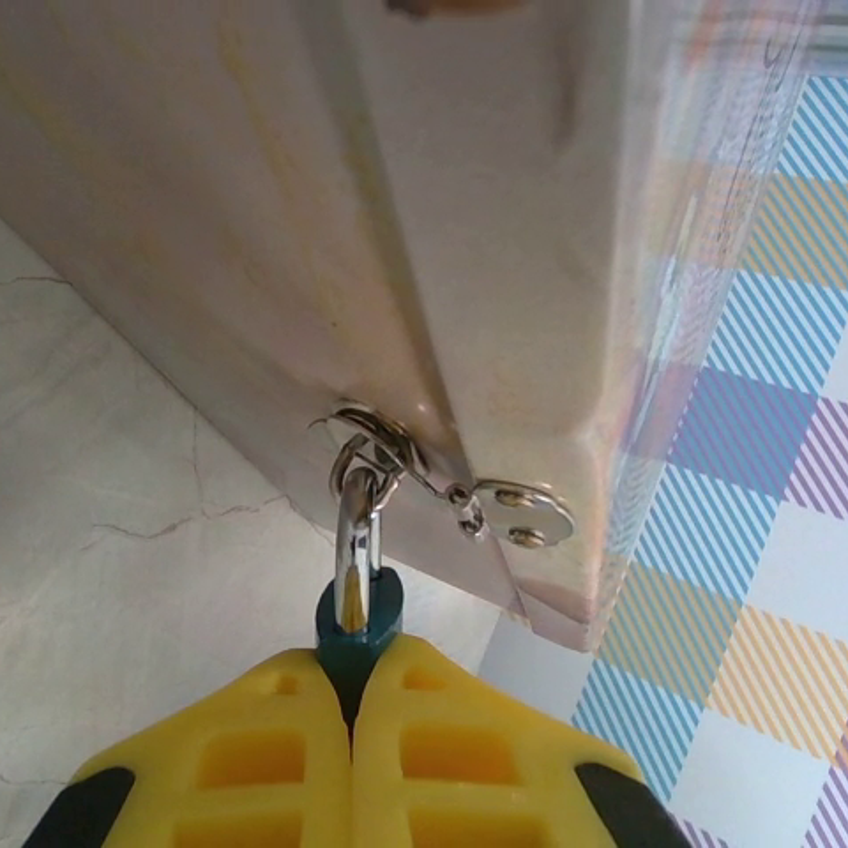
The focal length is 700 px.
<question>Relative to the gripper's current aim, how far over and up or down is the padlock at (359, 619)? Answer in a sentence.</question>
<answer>For the TCP to aim directly at the padlock at (359, 619), the required in-plane correction is 0.1 cm right and 1.2 cm up.</answer>
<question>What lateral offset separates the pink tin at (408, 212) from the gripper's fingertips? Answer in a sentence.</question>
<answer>The lateral offset of the pink tin at (408, 212) from the gripper fingertips is 0.4 cm right.</answer>
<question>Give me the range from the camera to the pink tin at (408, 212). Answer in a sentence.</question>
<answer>The distance between the lens and the pink tin at (408, 212) is 5.7 cm.</answer>
